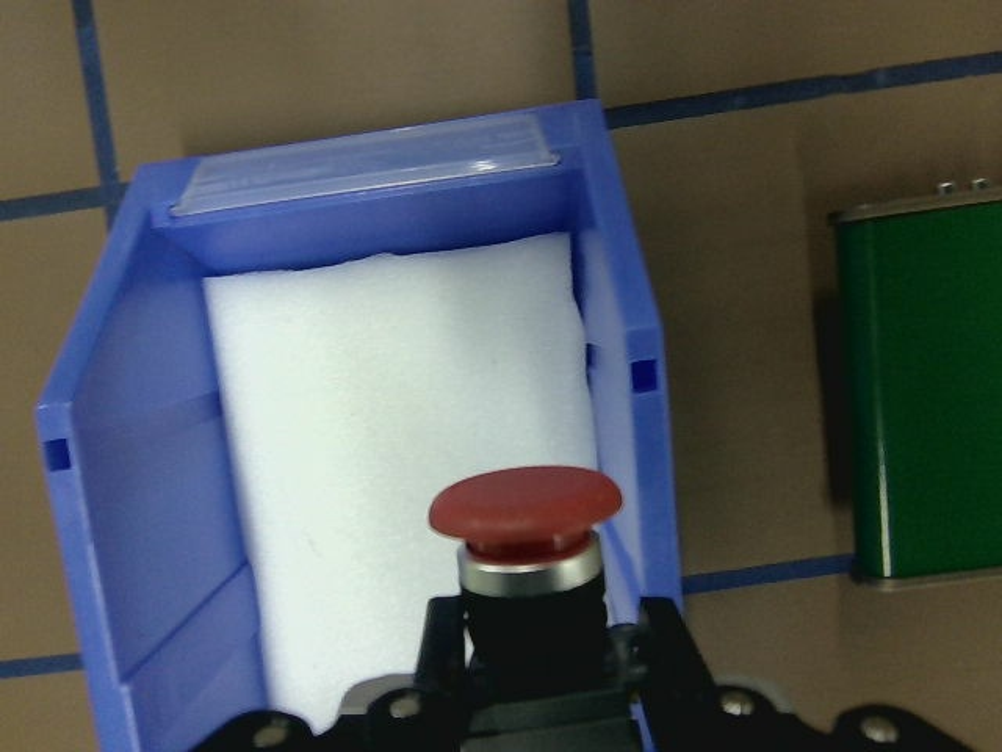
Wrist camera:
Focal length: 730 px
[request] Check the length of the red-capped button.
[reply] I make the red-capped button about 41 millimetres.
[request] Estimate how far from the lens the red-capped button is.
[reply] Somewhere near 150 millimetres.
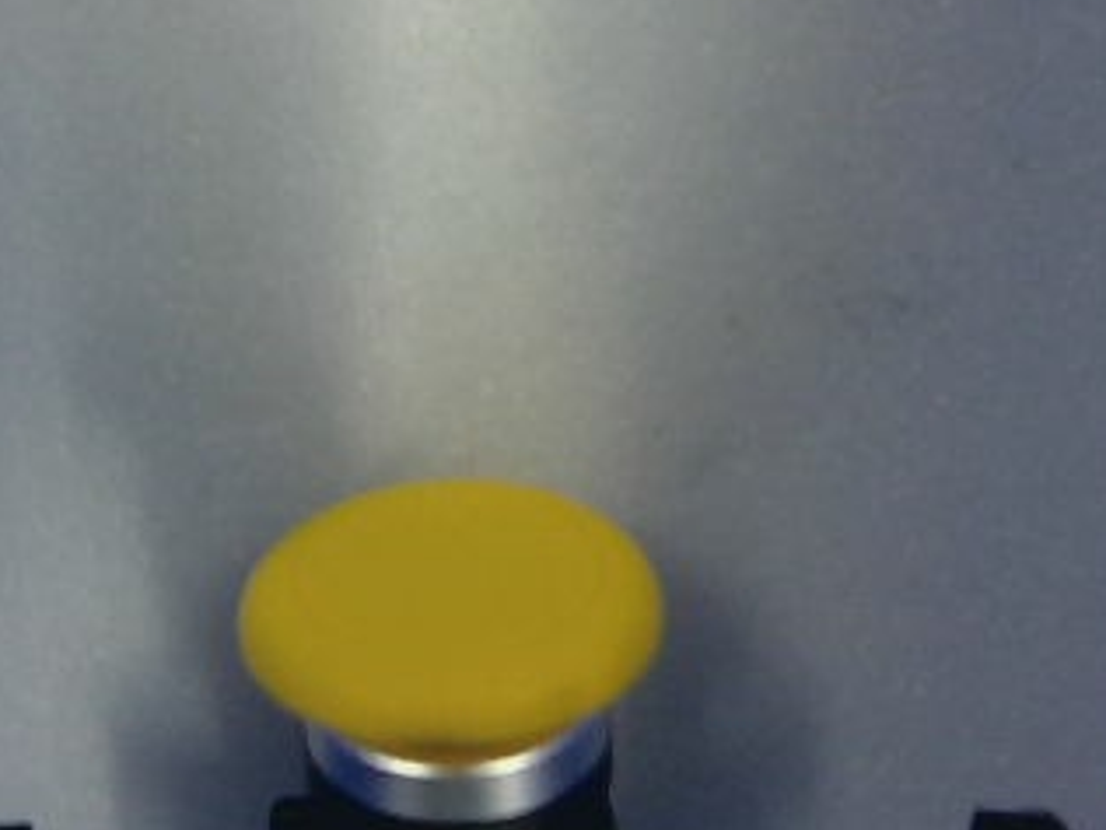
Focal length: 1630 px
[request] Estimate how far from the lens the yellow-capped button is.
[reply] Somewhere near 150 millimetres.
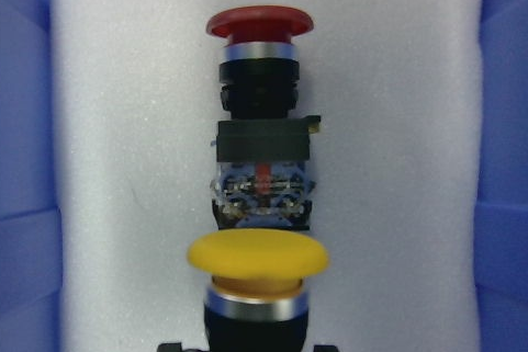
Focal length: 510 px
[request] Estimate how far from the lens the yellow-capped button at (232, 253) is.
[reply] Somewhere near 146 millimetres.
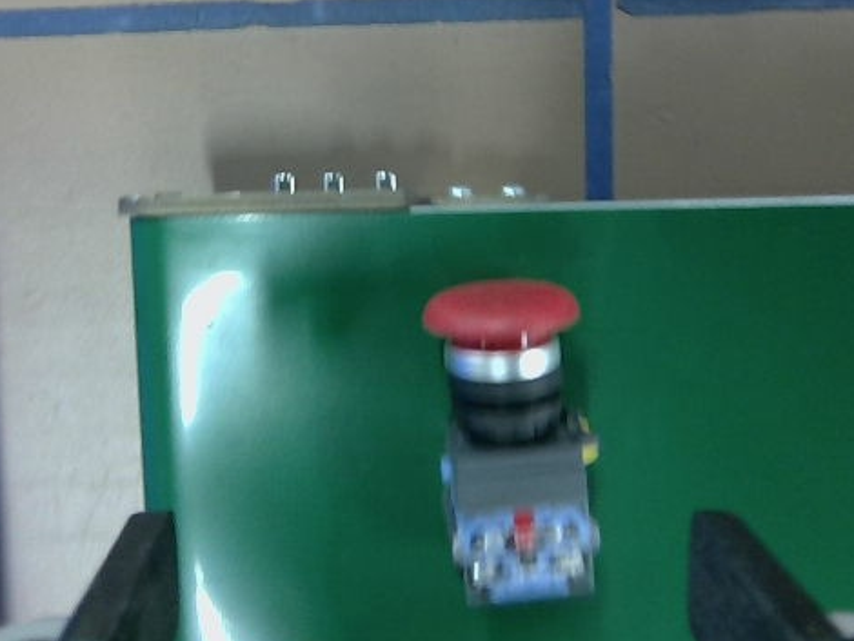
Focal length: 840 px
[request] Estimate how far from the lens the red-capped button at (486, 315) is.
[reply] Somewhere near 229 millimetres.
